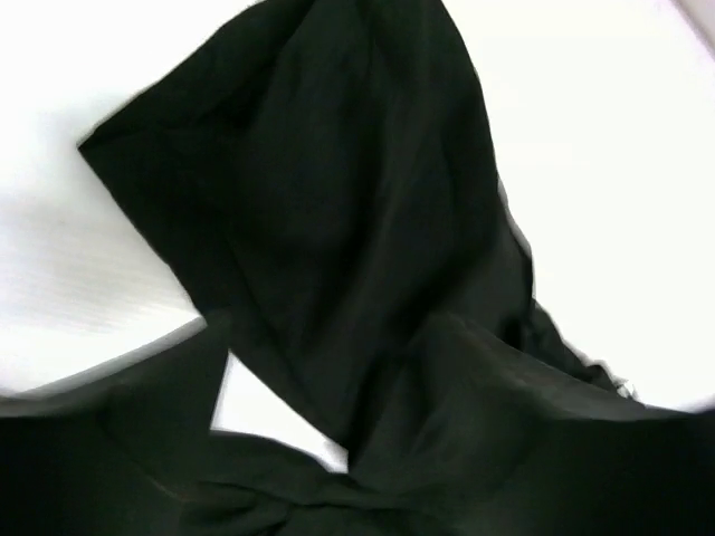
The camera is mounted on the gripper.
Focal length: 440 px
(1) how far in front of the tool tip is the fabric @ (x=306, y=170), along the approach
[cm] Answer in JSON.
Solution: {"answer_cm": 9.5}
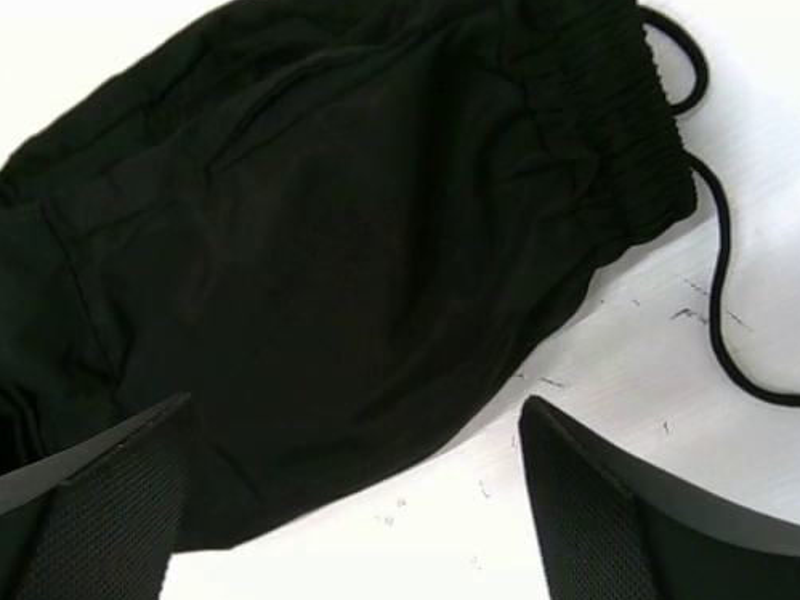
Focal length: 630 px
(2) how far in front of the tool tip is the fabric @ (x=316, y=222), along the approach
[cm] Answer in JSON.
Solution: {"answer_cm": 11.7}
